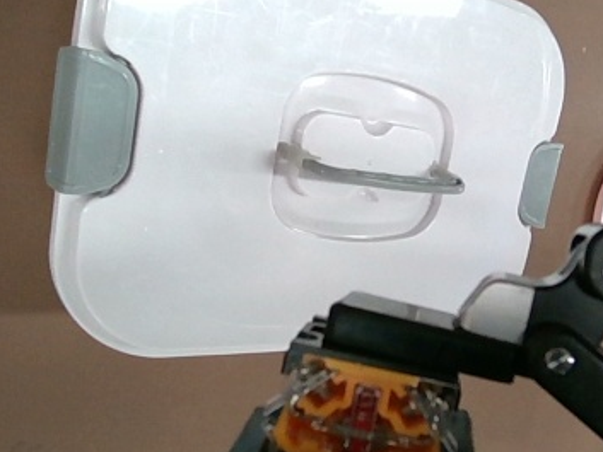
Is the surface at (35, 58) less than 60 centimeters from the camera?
yep
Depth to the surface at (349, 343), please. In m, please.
0.145 meters.
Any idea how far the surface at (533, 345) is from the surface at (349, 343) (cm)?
4.1 centimeters or so.
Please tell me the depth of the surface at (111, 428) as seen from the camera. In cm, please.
It's 53.0 centimeters away.
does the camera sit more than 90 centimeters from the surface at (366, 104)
nope
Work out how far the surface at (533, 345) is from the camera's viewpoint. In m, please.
That's 0.124 meters.
